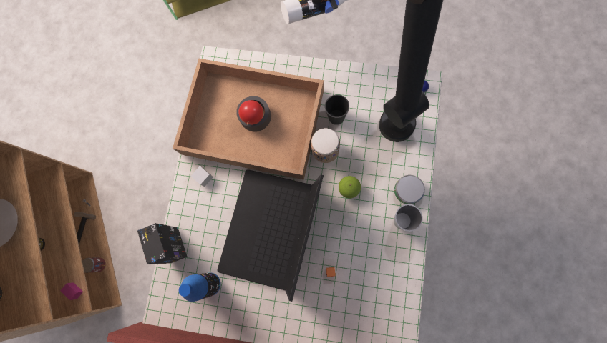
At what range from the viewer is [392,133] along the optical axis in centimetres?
121.4

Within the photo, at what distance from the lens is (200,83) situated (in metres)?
1.285

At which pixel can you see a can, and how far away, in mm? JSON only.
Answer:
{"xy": [409, 189], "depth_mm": 1176}

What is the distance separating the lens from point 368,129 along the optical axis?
1257 millimetres

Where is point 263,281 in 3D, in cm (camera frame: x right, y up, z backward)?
(-11.8, -32.2, -117.2)

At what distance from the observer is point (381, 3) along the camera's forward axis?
2.338m

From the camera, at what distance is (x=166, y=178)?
2206mm

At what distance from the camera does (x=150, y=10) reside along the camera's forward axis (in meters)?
2.430

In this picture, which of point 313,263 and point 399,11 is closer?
point 313,263

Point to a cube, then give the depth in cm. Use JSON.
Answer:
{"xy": [202, 176], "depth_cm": 121.9}

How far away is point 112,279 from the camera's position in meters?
2.104

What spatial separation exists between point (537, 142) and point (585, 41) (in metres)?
0.658

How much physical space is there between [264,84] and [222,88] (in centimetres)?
13.7

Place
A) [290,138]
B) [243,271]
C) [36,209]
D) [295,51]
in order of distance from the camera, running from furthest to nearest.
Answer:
[295,51]
[36,209]
[290,138]
[243,271]

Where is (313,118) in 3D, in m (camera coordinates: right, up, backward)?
(0.031, 0.159, -1.198)

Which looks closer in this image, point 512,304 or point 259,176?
point 259,176

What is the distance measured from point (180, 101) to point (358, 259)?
5.114 ft

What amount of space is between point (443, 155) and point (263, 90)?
3.982 ft

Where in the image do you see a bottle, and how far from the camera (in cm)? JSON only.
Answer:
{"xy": [200, 286], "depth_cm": 103.2}

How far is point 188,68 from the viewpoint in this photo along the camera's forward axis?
2333mm
